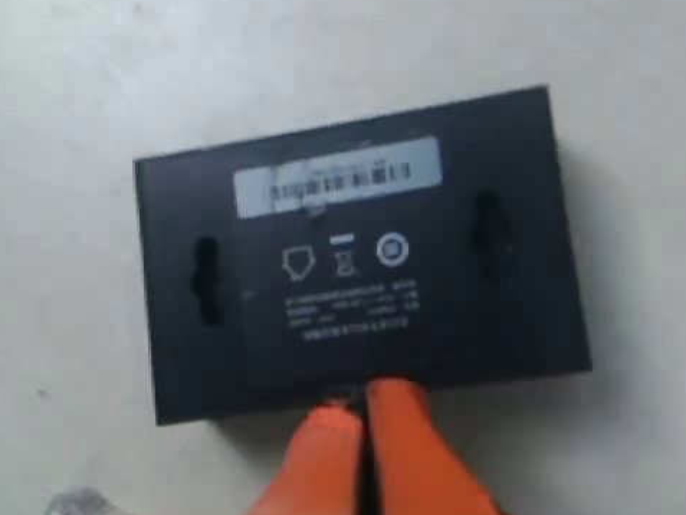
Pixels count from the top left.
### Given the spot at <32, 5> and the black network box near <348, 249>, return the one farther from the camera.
the spot at <32, 5>

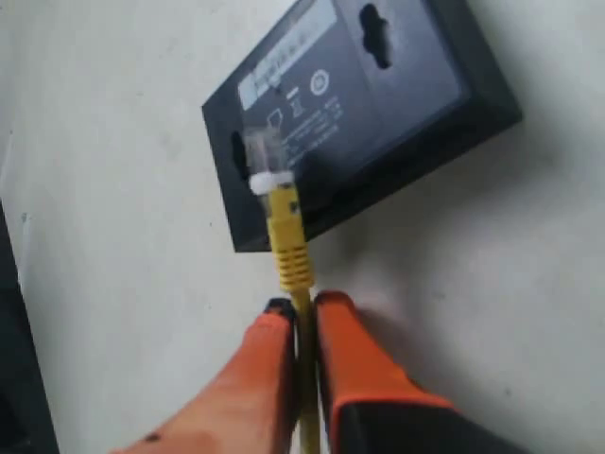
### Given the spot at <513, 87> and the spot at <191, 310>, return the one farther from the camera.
the spot at <191, 310>

